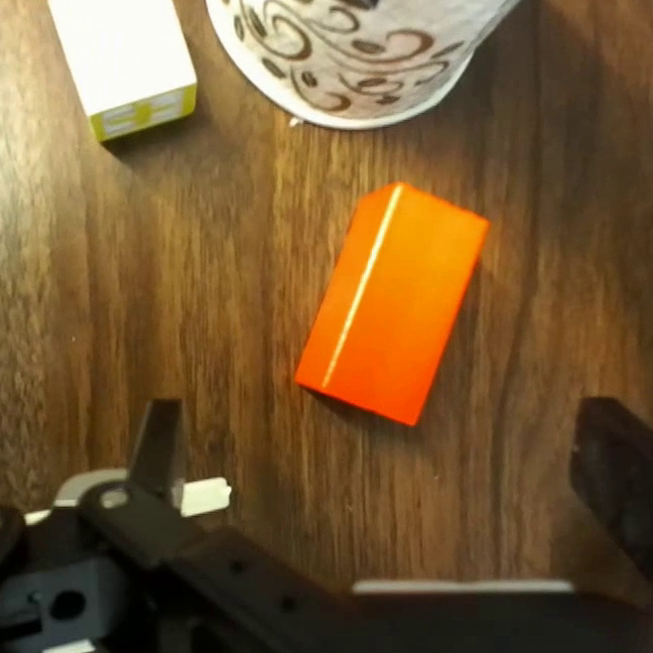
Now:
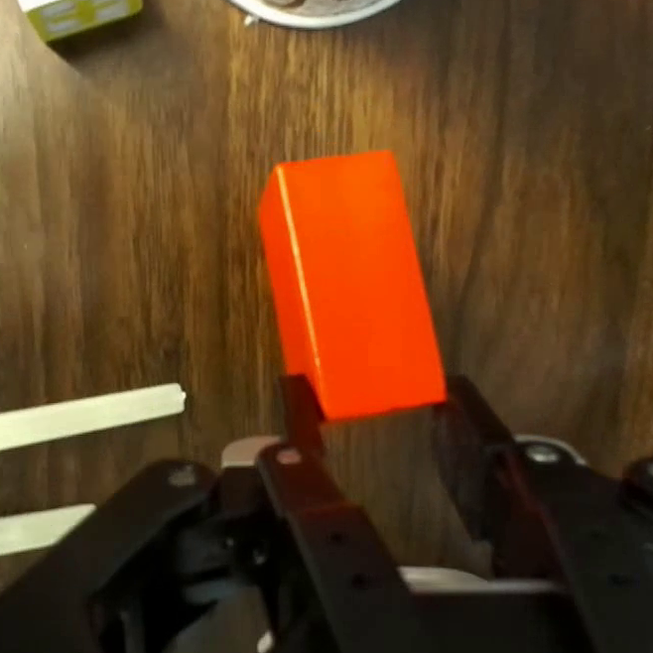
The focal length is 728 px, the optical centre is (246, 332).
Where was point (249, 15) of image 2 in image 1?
[295, 117]
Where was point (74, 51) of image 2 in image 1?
[127, 150]
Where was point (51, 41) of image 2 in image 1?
[105, 141]
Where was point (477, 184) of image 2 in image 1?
[515, 276]
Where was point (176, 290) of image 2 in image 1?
[221, 381]
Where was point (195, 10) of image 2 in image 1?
[243, 112]
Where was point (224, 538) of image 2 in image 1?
on the gripper
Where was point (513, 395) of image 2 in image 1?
[557, 486]
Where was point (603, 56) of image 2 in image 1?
[630, 155]
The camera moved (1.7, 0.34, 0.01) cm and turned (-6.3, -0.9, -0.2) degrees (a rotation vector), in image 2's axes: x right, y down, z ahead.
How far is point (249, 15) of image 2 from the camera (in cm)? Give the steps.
Match in image 1: (295, 117)
Lens distortion: small
Corrected for the turn = (295, 117) rotated by (6.3, 0.9, 0.2) degrees = (310, 27)
Disparity in x = 310 - 249 = 61 px
Pixels from centre = 310 - 246 = 64 px
Depth = (focal length · move right - pixels from centre · move ahead) / disparity = (728 · 1.7 - 64 · 0.01) / 61 = (1237.6 - 0.64) / 61 = 1236.96 / 61 = 20.3 cm
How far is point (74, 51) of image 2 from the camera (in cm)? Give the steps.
Match in image 1: (127, 150)
Lens distortion: small
Corrected for the turn = (127, 150) rotated by (6.3, 0.9, 0.2) degrees = (136, 62)
Disparity in x = 136 - 74 = 62 px
Pixels from centre = 136 - 246 = -110 px
Depth = (focal length · move right - pixels from centre · move ahead) / disparity = (728 · 1.7 - (-110) · 0.01) / 62 = (1237.6 - (-1.1)) / 62 = 1238.7 / 62 = 20.0 cm
